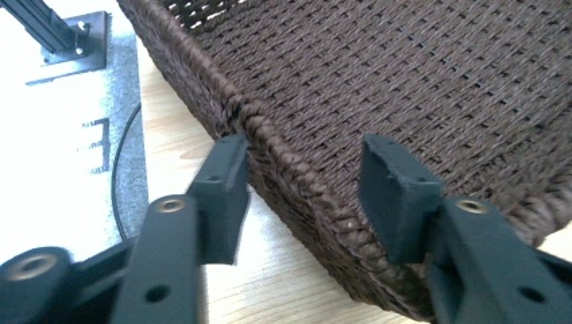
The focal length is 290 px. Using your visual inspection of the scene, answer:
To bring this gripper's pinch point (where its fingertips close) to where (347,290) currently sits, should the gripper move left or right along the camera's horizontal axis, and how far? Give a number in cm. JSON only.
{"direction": "right", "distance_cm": 3.3}

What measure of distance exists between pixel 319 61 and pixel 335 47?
2.1 centimetres

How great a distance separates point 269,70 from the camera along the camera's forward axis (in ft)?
0.825

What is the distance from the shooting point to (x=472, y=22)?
26.1 centimetres

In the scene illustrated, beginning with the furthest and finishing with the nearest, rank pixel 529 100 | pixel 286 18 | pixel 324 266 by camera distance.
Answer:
pixel 286 18
pixel 529 100
pixel 324 266

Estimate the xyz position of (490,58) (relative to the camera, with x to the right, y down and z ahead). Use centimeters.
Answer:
(16.9, -8.5, 24.0)

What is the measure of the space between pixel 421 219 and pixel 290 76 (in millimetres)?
192

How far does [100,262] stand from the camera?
64 millimetres

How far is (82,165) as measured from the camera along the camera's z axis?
100.6 cm

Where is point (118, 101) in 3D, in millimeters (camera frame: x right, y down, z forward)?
(-635, -228, 1099)

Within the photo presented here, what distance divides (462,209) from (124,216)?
103.8 cm

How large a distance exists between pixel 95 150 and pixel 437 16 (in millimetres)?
1116

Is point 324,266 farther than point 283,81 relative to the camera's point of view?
No

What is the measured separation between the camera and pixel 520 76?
23.0 centimetres

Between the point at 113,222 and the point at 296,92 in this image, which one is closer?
the point at 296,92

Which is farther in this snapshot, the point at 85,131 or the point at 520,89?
the point at 85,131

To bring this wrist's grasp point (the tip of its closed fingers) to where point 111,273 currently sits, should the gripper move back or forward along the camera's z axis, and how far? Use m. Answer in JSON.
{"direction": "back", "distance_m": 0.041}

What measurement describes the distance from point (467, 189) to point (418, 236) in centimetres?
13.7

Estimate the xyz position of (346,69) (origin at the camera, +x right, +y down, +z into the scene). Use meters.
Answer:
(0.049, -0.076, 0.240)

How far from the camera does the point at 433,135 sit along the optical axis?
205 mm

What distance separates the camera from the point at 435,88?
0.732 feet

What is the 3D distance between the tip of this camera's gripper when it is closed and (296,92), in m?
0.140

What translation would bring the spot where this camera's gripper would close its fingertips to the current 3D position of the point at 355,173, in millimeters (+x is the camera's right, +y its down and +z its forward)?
(44, 13, 99)

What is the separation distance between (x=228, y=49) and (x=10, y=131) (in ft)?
4.153

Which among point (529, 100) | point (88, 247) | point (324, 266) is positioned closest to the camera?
point (324, 266)

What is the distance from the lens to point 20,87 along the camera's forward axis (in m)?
1.154

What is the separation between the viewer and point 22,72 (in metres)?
1.180
